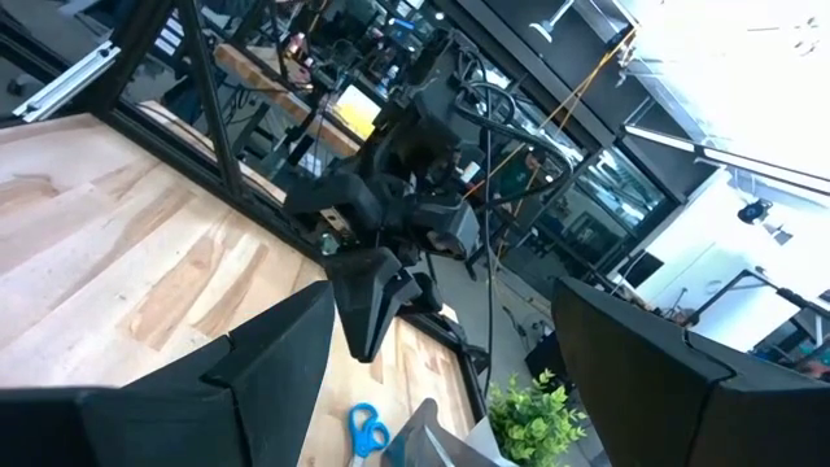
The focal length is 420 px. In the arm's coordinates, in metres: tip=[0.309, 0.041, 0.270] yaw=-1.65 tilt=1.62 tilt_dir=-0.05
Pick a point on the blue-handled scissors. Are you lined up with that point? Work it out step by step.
Blue-handled scissors: at (367, 445)
Going straight down, the gripper lands: below the picture
Error right in the picture ≈ 0.142 m
Error up in the picture ≈ 0.275 m
Picture right, in the arm's axes = (cos(yaw), sin(yaw)) = (cos(-1.65), sin(-1.65)) = (-0.079, -0.997)
Picture up, in the arm's axes = (-sin(yaw), cos(yaw)) = (0.997, -0.079)
Move = error right × picture right + error up × picture up = 0.142 × (-0.079, -0.997) + 0.275 × (0.997, -0.079) = (0.263, -0.163) m
New position = tip + move = (0.309, 0.041) + (0.263, -0.163) = (0.572, -0.122) m
Length of the move = √(0.263² + (-0.163)²) = 0.309 m
Lined up (within 0.02 m)? 0.309 ≥ 0.02, so no
